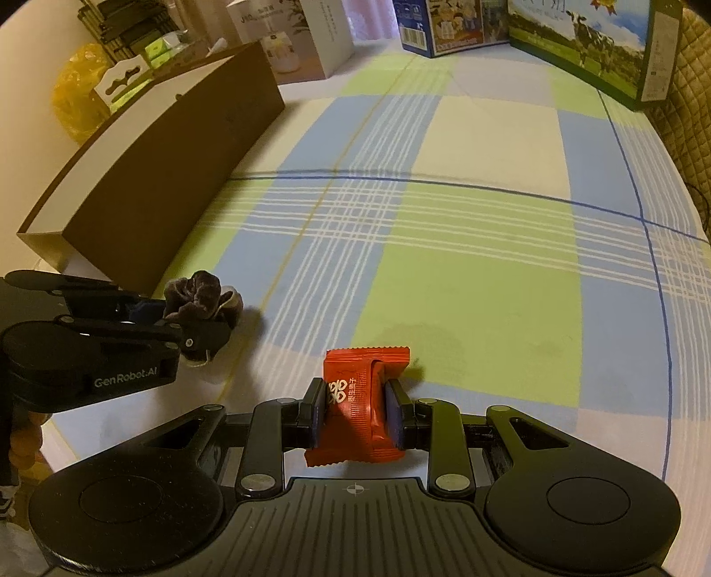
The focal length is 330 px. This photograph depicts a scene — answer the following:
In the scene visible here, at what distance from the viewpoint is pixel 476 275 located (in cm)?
21.4

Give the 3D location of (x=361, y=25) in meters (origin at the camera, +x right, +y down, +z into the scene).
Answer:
(0.015, -0.563, 0.489)

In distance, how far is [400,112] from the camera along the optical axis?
0.334 meters

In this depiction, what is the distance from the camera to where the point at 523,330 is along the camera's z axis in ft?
0.612

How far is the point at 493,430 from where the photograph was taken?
0.262 ft

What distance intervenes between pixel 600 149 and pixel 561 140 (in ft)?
0.148

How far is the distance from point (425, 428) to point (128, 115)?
0.586 meters

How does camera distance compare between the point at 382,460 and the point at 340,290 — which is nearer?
the point at 382,460

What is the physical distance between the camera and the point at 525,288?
0.657ft

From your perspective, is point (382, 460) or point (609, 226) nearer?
point (382, 460)

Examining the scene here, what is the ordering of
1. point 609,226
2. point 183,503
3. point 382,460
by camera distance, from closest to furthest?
point 183,503 → point 382,460 → point 609,226

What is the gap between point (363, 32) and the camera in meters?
0.502

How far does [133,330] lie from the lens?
0.123 m

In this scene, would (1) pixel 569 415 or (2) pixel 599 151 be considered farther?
(2) pixel 599 151

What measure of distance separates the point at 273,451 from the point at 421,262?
184 millimetres

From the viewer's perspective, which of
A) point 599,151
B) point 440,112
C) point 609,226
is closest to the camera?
point 609,226

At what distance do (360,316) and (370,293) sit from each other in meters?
0.019

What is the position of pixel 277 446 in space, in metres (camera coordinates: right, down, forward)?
(-0.018, 0.033, 0.072)

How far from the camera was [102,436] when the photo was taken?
210mm

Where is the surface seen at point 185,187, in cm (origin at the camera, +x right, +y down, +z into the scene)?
(-17.1, -12.1, 29.1)

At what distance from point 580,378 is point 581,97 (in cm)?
38.3

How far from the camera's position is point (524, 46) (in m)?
0.377

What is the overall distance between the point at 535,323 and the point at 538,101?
305 millimetres
